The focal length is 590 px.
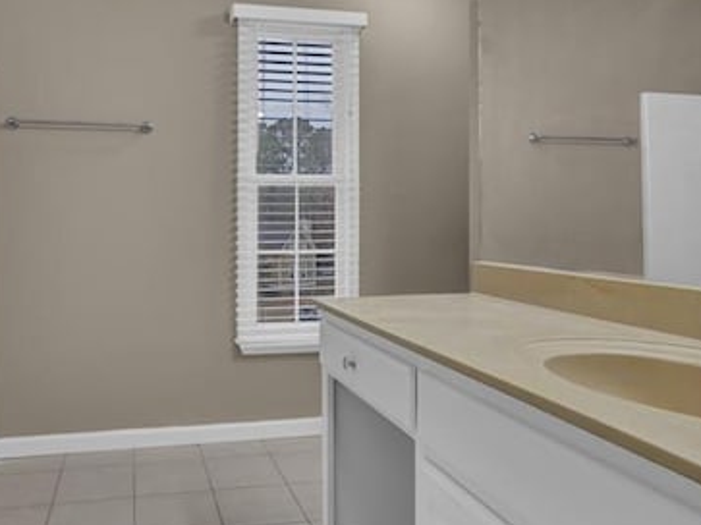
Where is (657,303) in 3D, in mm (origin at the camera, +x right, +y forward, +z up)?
(673, 1446, -87)

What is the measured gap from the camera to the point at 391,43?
308 centimetres

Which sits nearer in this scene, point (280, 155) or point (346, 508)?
point (346, 508)

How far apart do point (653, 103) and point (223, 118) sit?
6.34 ft

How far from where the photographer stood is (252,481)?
2489 mm

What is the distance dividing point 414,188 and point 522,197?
3.97ft

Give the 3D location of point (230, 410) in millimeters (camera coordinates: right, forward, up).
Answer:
(-609, 2964, -735)

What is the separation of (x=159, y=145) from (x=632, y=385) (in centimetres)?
223

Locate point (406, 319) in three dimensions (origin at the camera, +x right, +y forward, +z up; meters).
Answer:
(0.13, 1.50, -0.14)

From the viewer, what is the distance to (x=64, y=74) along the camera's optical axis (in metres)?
2.57

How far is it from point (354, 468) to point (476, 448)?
0.87m

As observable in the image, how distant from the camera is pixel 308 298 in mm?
3020

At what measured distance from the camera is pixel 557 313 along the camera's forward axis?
1.70 m

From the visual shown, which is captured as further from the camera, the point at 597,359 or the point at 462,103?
the point at 462,103

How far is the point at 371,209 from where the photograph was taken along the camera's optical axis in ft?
10.2

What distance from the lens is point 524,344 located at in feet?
4.12

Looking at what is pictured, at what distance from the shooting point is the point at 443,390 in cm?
115

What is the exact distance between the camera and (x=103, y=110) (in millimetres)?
2637

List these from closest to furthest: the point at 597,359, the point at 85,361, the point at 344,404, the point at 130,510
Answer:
the point at 597,359 < the point at 344,404 < the point at 130,510 < the point at 85,361

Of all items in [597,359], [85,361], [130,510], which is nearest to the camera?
[597,359]

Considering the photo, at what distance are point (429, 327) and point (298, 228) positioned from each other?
168cm

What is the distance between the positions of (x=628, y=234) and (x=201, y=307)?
1.94 meters

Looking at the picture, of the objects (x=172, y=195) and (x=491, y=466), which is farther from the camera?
(x=172, y=195)
